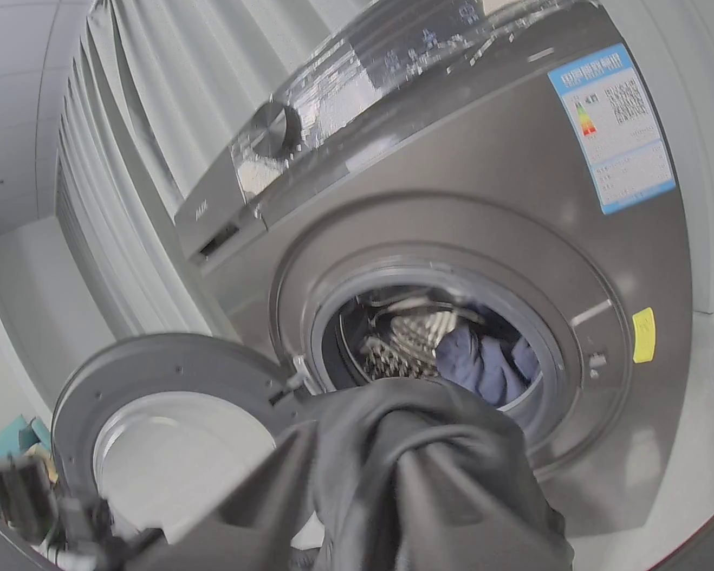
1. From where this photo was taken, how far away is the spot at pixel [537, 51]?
About 13.7cm.
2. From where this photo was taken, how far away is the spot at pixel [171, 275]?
About 118.9cm.
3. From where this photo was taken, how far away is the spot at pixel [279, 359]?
About 43.7cm.
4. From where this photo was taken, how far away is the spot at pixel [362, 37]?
About 18.4cm.
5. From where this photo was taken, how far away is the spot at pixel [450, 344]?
About 51.9cm.
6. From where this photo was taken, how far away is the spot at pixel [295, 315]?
About 38.5cm.
